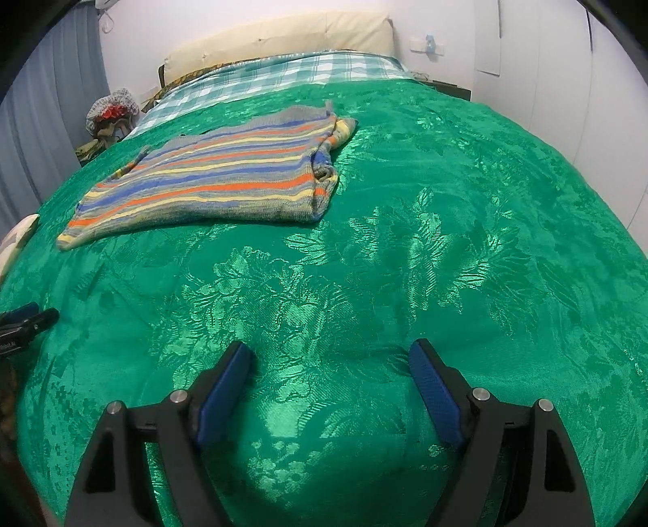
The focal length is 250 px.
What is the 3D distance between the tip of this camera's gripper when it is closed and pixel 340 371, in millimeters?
26

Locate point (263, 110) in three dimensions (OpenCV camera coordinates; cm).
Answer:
(-14.6, -37.1, 45.6)

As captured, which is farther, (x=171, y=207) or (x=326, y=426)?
(x=171, y=207)

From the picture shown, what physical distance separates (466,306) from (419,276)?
31 millimetres

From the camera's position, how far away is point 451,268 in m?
0.13

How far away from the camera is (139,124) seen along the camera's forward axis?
1.03 metres

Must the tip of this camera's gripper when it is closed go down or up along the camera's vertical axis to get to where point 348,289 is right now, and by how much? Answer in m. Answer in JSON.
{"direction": "up", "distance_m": 0.030}

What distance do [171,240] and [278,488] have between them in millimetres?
182

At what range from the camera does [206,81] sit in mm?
1034

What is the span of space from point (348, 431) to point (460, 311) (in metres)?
0.08

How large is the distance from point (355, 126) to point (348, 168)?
0.13m

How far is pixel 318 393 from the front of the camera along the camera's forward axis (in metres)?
0.10

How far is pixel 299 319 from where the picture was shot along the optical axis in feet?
0.40

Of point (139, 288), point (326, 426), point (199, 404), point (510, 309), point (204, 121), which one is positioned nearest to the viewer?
point (199, 404)

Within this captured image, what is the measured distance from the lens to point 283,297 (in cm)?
12.9

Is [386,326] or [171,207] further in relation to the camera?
[171,207]

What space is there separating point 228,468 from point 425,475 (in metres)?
0.08

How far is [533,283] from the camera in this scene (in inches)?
4.56

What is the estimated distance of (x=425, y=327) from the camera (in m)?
0.11

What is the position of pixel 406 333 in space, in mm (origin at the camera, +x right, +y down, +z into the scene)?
(37, 26, 112)

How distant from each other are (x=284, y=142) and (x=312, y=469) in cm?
29.0

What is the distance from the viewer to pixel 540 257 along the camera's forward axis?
127 millimetres

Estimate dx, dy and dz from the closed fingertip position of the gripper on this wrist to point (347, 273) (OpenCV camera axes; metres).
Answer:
(0.009, -0.038, 0.007)

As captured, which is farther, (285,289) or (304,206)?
(304,206)

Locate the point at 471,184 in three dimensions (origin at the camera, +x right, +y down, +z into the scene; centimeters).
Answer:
(12.3, -8.0, 18.0)

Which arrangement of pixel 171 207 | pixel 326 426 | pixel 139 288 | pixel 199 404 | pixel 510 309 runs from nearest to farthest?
pixel 199 404, pixel 326 426, pixel 510 309, pixel 139 288, pixel 171 207

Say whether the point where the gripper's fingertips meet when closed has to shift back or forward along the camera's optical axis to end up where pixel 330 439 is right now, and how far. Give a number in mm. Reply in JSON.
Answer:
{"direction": "back", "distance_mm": 44}
